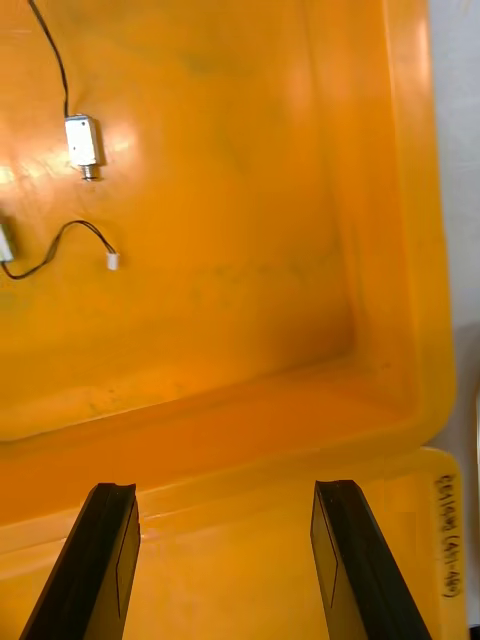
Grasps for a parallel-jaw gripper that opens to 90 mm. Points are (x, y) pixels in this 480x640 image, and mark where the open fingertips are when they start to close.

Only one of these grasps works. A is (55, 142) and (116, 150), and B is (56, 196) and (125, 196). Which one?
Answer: A

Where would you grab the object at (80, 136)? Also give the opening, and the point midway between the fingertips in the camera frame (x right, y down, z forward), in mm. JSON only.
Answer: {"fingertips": [[51, 151], [123, 149]], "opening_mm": 34, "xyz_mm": [-68, -76, 186]}

